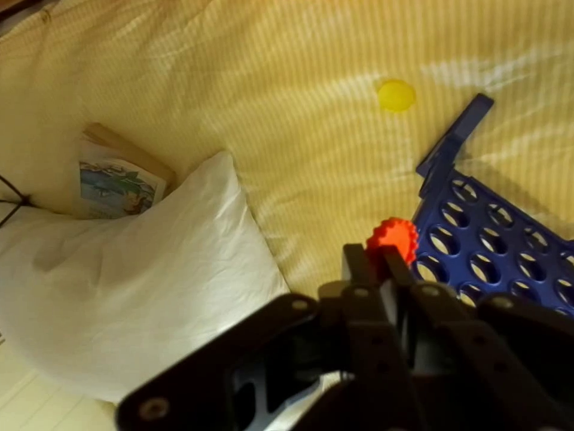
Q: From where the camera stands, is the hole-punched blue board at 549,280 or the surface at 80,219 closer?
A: hole-punched blue board at 549,280
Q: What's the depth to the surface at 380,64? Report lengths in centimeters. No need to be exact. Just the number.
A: 37
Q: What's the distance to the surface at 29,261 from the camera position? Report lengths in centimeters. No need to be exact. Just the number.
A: 55
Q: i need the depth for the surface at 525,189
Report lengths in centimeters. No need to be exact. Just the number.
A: 38
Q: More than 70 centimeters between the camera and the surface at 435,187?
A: no
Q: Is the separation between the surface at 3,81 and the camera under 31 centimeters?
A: no
